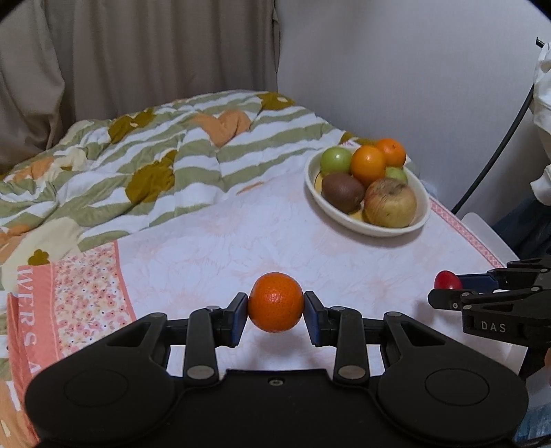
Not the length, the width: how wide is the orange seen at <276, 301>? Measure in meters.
0.031m.

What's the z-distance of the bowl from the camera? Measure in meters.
0.300m.

